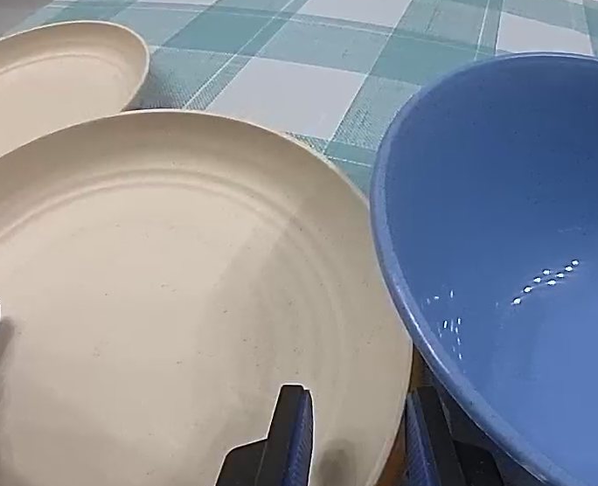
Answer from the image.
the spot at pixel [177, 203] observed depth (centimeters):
20.9
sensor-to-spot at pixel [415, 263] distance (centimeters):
12.8
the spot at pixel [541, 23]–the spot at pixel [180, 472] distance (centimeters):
41.5
